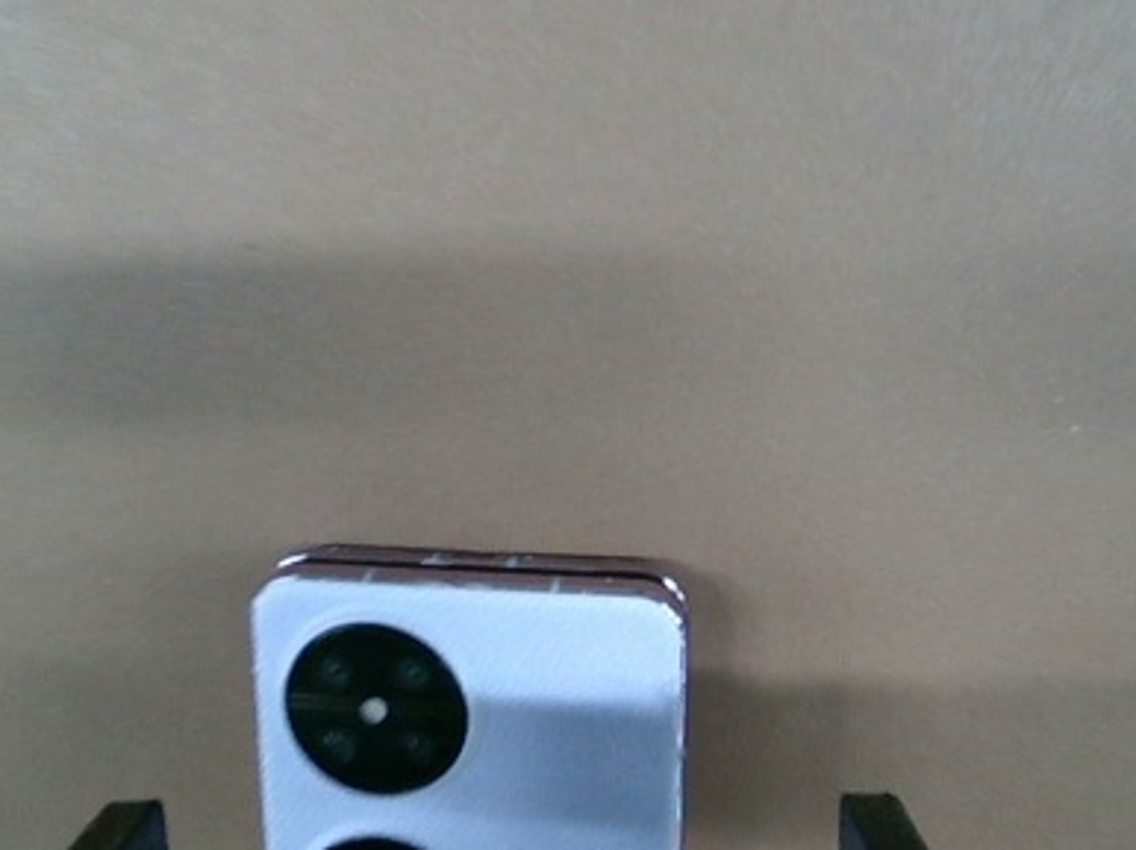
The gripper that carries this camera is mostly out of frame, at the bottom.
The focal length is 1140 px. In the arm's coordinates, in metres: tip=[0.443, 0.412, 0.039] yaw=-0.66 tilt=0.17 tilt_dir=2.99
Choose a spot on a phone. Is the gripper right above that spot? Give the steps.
Phone: pixel (478, 825)
Going straight down, the gripper lands at: (530, 752)
Offset right in the picture ≈ -0.008 m
Offset up in the picture ≈ -0.014 m
Picture right, in the arm's axes = (cos(yaw), sin(yaw)) = (cos(-0.66), sin(-0.66)) = (0.790, -0.613)
Picture up, in the arm's axes = (-sin(yaw), cos(yaw)) = (0.613, 0.790)
Move = offset right × picture right + offset up × picture up = -0.008 × (0.790, -0.613) + (-0.014) × (0.613, 0.790) = (-0.015, -0.006) m
Target = tip + move = (0.443, 0.412) + (-0.015, -0.006) = (0.428, 0.406) m
Distance to move = √((-0.015)² + (-0.006)²) = 0.016 m
Lined up (within 0.02 m)? 0.016 < 0.02, so yes
